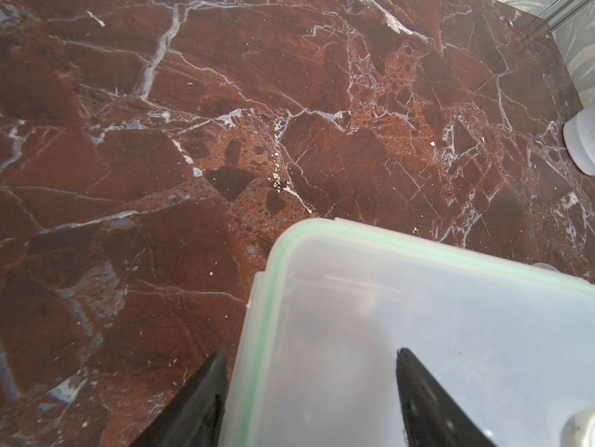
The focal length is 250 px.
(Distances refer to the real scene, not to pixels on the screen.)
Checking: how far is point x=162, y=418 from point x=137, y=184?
12.8 cm
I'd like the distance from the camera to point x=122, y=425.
12.8 cm
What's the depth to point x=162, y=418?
6.6 cm
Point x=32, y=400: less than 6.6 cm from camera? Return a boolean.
false
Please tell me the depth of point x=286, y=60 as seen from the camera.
21.6 cm
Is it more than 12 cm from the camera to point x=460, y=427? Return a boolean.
false
